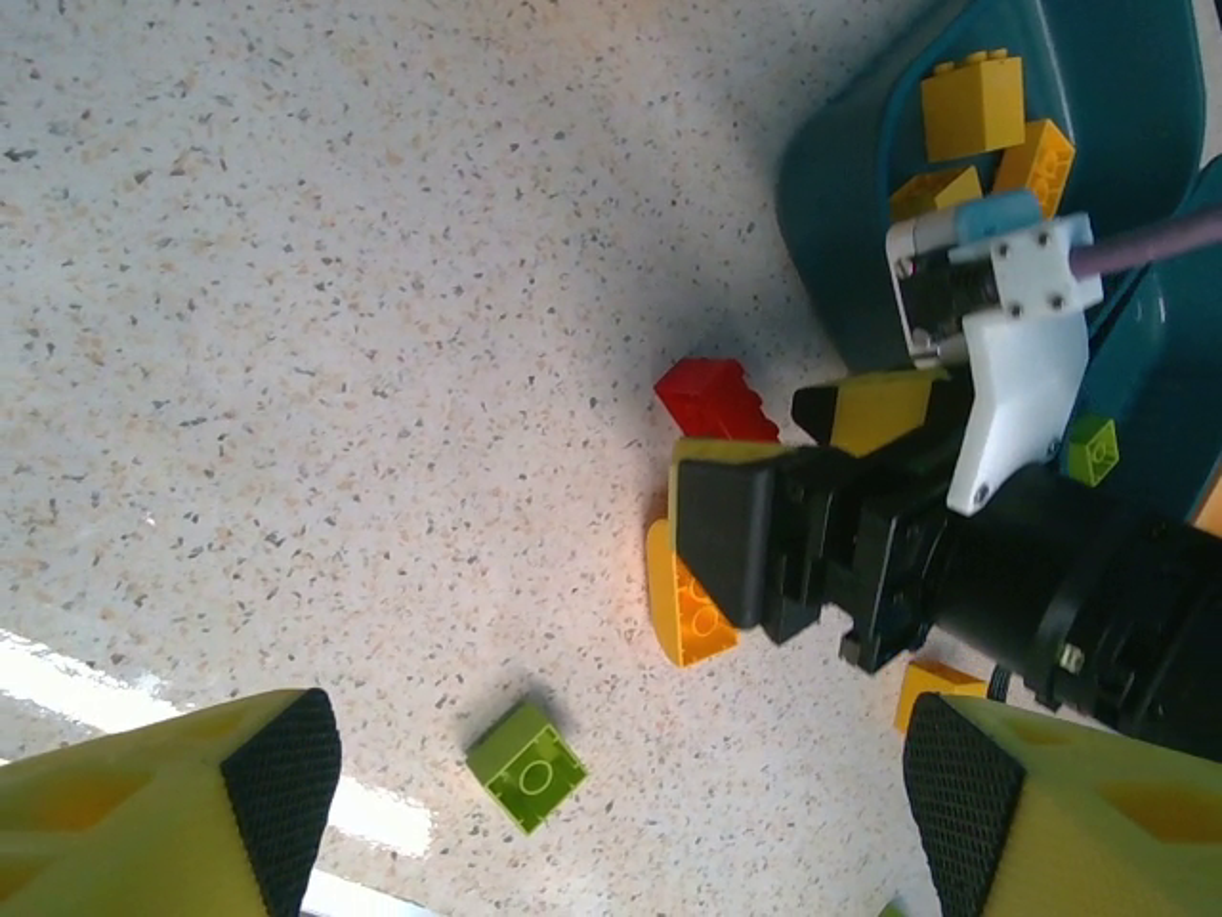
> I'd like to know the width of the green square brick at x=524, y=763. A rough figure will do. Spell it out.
thirty-one millimetres
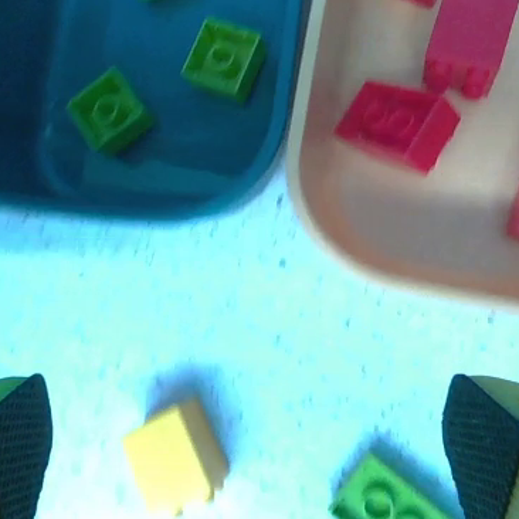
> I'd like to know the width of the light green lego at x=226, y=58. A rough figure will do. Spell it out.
thirty-six millimetres
